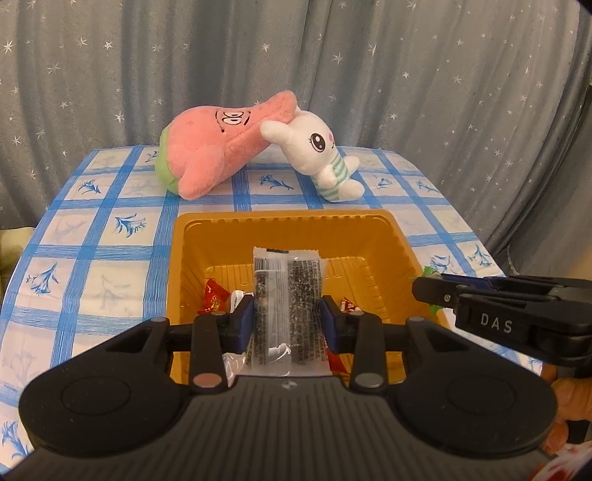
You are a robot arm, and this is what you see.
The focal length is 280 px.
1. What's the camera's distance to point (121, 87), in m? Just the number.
0.46
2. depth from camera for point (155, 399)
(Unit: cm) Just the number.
5
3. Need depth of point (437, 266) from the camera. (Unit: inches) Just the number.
15
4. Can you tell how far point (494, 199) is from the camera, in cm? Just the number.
91
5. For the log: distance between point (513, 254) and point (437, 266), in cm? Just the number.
112
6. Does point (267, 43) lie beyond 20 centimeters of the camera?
yes
